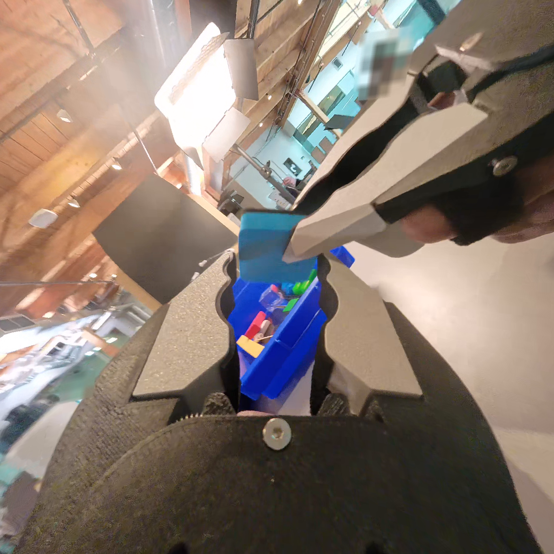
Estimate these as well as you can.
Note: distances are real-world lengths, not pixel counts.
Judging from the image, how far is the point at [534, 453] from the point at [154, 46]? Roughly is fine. 3.3 meters
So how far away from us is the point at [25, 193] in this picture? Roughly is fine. 2.8 meters
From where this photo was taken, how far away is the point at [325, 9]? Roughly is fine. 4.8 meters
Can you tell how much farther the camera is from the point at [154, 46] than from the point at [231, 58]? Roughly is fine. 1.6 meters
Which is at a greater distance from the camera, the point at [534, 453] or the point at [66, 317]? the point at [66, 317]
